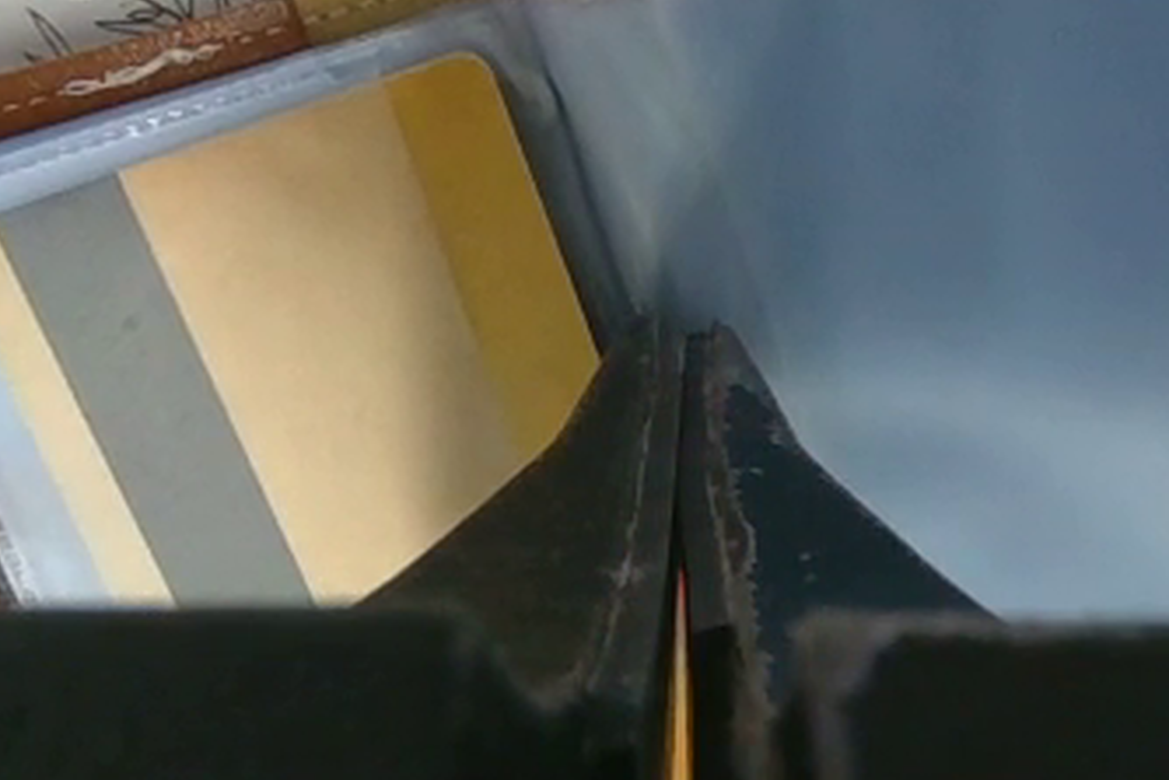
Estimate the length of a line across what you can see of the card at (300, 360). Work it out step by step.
Physical size ≈ 5.6 cm
Endpoints: (43, 454), (566, 265)
Apparent size = √((566 - 43)² + (454 - 265)²) = 556 px
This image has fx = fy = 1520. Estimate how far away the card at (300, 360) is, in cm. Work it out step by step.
Depth = focal length · physical size / apparent size = 1520 · 5.6 / 556 = 15.3 cm
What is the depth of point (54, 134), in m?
0.144
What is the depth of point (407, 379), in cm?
14.6
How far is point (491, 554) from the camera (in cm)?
8.8
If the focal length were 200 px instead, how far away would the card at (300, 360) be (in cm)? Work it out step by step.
Depth = focal length · physical size / apparent size = 200 · 5.6 / 556 = 2.0 cm
